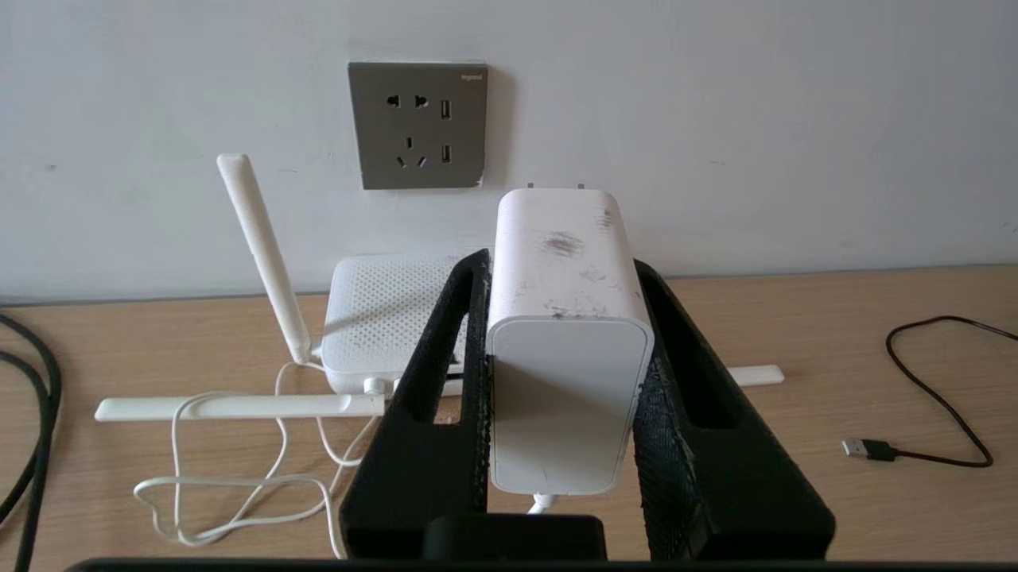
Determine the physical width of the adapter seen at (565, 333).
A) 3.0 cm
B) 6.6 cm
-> A)
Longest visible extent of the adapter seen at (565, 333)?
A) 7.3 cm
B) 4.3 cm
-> A)
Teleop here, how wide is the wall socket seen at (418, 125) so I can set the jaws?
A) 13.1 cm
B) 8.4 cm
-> B)
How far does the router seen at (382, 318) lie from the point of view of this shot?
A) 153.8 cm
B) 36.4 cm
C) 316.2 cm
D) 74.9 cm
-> B)
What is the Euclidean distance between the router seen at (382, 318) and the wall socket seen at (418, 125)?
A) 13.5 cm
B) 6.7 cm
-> A)
